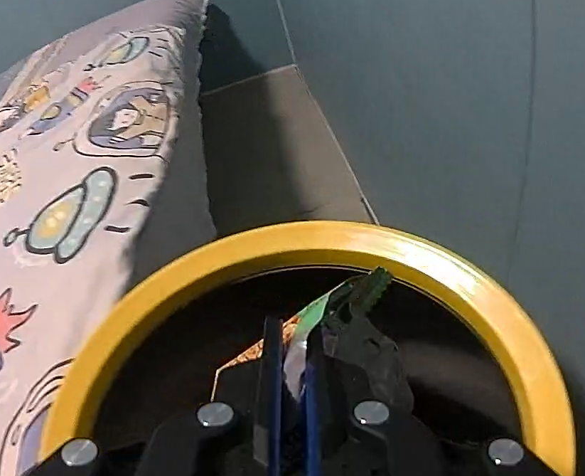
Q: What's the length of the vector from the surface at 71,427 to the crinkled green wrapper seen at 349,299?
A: approx 179 millimetres
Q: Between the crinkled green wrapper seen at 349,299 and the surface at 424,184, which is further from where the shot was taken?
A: The surface at 424,184, I'd say.
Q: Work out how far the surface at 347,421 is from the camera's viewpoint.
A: I'd say 83 millimetres.
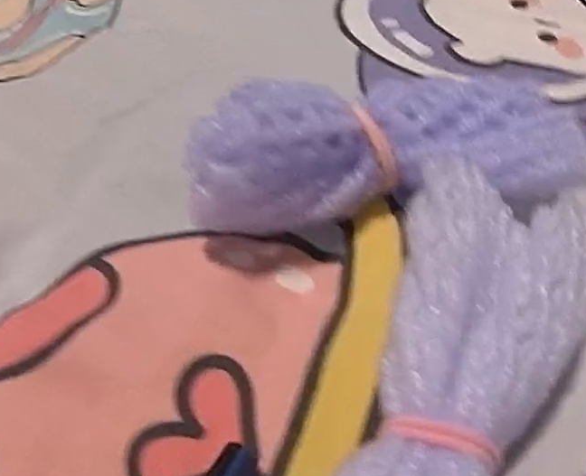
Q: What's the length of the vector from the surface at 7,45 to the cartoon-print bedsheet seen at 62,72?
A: approx 75 millimetres
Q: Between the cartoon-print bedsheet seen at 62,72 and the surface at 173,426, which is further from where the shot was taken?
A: The cartoon-print bedsheet seen at 62,72, I'd say.
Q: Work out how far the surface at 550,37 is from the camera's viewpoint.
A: I'd say 261 millimetres.
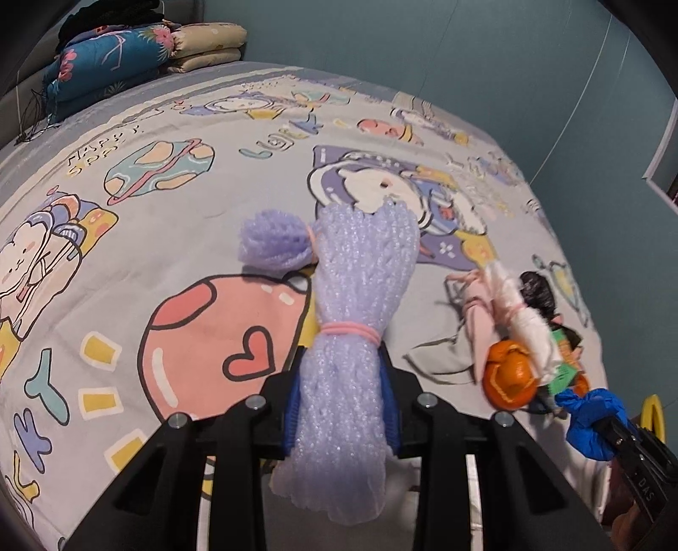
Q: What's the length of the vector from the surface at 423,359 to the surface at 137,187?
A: approx 363 millimetres
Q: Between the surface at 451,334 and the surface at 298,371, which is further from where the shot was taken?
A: The surface at 451,334, I'd say.
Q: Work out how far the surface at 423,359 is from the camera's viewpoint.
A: I'd say 185 millimetres.
